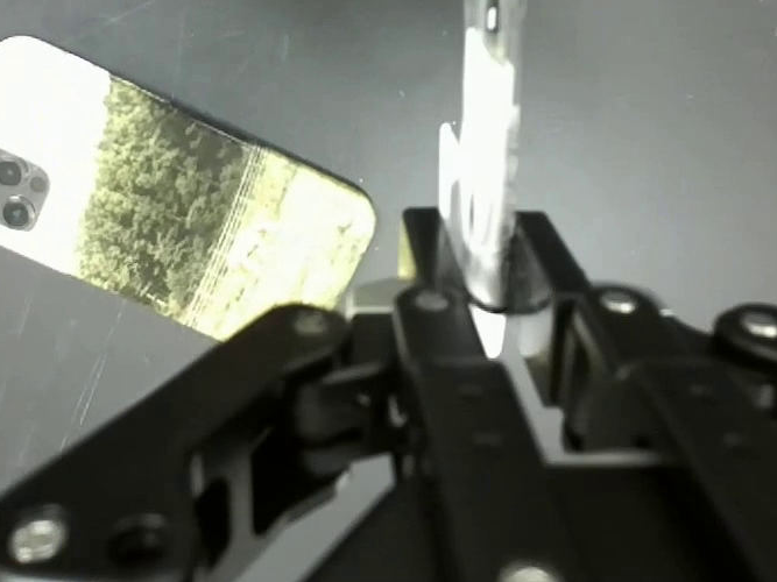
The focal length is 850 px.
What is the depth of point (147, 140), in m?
0.304
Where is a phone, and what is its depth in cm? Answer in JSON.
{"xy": [103, 182], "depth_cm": 30.8}
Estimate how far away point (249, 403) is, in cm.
10.3
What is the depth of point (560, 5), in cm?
30.0
